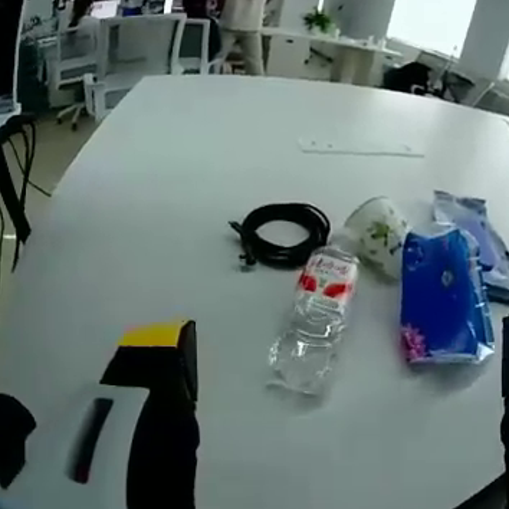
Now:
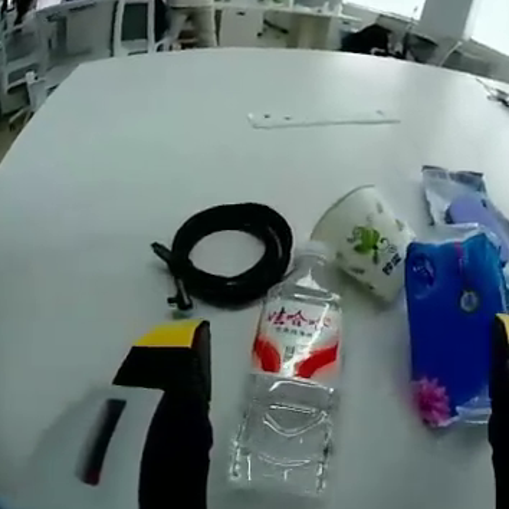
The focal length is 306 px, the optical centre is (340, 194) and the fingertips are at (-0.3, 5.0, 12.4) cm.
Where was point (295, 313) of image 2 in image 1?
[328, 263]
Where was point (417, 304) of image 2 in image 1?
[409, 273]
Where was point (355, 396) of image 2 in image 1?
[361, 335]
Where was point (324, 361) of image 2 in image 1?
[342, 291]
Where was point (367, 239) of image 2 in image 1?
[380, 230]
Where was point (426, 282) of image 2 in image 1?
[416, 259]
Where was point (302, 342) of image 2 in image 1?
[330, 279]
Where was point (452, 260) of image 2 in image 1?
[438, 249]
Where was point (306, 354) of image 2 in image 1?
[332, 285]
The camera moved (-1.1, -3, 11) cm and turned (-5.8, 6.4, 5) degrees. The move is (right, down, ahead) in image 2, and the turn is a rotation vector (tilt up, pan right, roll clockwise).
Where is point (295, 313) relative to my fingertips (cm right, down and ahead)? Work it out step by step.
Match in image 1: (328, 263)
Lens distortion: too large to triangulate
Depth ≈ 15.8 cm
Right of the camera ≈ -2.5 cm
Down from the camera ≈ 6.6 cm
From the fingertips = (right, down, depth) - fingertips = (-2.5, 6.6, 15.8) - (-0.3, 5.0, 12.4) = (-2.2, 1.6, 3.4) cm
Between the fingers? no
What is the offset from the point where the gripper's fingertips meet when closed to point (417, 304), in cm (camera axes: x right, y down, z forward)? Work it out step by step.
Match in image 1: (409, 273)
Lens distortion: small
Without the rotation = (409, 273) rotated by (5.8, -6.4, -5) degrees = (378, 235)
Shift in y = 235 - 304 = -69 px
Pixels from centre = 235 - 194 = 41 px
Depth = (focal length · move down - pixels from centre · move ahead) / shift = (306 · (-3) - 41 · 11) / (-69) = (-918 - 451) / (-69) = -1369 / (-69) = 19.8 cm
Right of the camera ≈ 5.4 cm
Down from the camera ≈ 7.7 cm
From the fingertips = (right, down, depth) - fingertips = (5.4, 7.7, 19.8) - (-0.3, 5.0, 12.4) = (5.7, 2.7, 7.4) cm
Between the fingers? no
